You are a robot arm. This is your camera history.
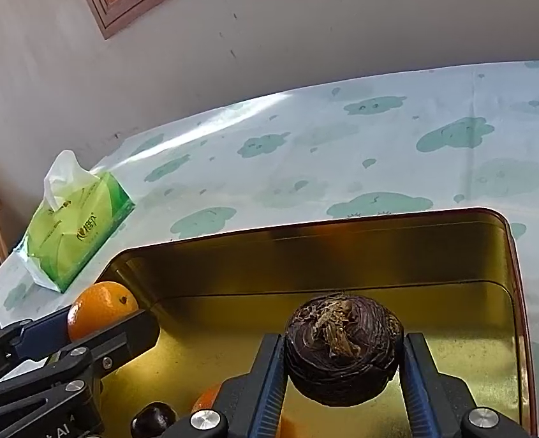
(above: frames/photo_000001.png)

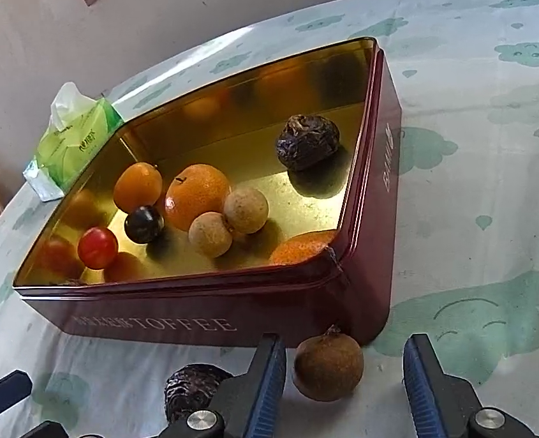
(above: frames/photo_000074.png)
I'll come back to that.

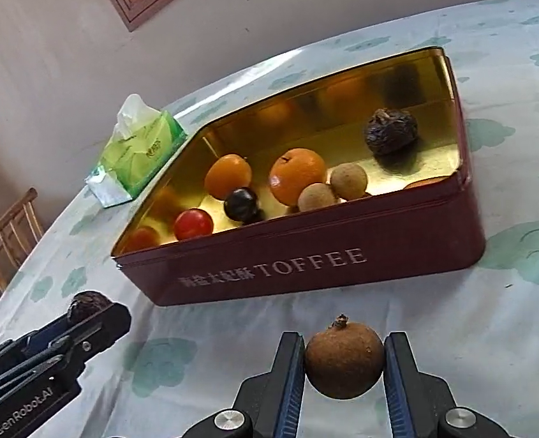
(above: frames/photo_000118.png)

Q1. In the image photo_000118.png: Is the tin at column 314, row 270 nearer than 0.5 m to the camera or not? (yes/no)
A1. Yes.

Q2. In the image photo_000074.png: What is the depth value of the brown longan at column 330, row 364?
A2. The brown longan at column 330, row 364 sits 0.11 m from the camera.

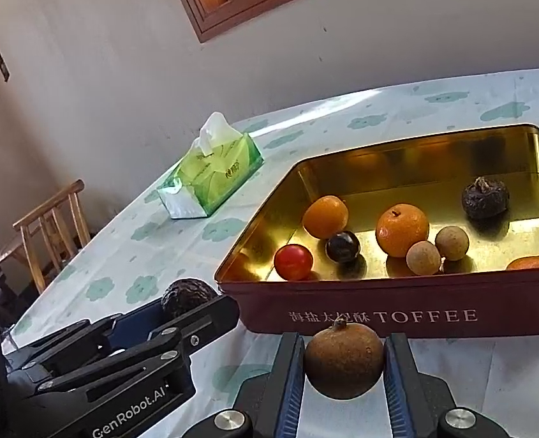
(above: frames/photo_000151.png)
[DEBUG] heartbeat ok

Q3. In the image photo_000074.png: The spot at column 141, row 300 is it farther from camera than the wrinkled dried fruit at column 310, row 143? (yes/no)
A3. No.

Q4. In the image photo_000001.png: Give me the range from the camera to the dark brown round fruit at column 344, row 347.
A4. The estimated depth of the dark brown round fruit at column 344, row 347 from the camera is 0.10 m.

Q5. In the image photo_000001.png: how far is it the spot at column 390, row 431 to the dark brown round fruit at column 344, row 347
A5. distance from the spot at column 390, row 431 to the dark brown round fruit at column 344, row 347 is roughly 0.07 m

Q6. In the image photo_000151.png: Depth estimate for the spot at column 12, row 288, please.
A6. Seen from the camera, the spot at column 12, row 288 lies at a depth of 1.99 m.

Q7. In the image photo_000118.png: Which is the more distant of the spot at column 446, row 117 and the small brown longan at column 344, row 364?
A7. Measured from the camera, the farther of the spot at column 446, row 117 and the small brown longan at column 344, row 364 is the spot at column 446, row 117.

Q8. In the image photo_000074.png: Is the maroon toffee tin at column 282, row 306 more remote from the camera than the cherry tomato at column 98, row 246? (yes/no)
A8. No.

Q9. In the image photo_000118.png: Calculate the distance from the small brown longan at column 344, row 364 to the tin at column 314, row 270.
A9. The actual distance between the small brown longan at column 344, row 364 and the tin at column 314, row 270 is close to 0.09 m.

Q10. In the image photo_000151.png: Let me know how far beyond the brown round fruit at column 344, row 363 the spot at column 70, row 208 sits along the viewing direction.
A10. Compared with the brown round fruit at column 344, row 363, the spot at column 70, row 208 is farther from the lens by 1.22 m.

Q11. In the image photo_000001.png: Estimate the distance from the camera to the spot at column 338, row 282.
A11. The distance between the lens and the spot at column 338, row 282 is 0.20 m.

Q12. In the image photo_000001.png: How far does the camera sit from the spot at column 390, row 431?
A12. The z-distance from the camera to the spot at column 390, row 431 is 0.14 m.

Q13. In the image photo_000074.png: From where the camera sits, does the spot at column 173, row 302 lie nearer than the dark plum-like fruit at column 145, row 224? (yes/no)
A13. Yes.

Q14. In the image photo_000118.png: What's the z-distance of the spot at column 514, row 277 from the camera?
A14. The depth of the spot at column 514, row 277 is 0.14 m.

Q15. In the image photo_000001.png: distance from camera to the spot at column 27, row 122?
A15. The spot at column 27, row 122 appears at a camera distance of 1.29 m.

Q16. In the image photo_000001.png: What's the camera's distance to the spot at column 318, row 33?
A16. The spot at column 318, row 33 has a depth from the camera of 0.57 m.

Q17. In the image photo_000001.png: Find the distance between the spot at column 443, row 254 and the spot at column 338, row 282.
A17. A straight line from the spot at column 443, row 254 to the spot at column 338, row 282 would be 0.06 m long.

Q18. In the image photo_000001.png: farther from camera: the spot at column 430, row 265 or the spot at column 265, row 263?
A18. Of the spot at column 430, row 265 and the spot at column 265, row 263, the one with the larger depth is the spot at column 265, row 263.

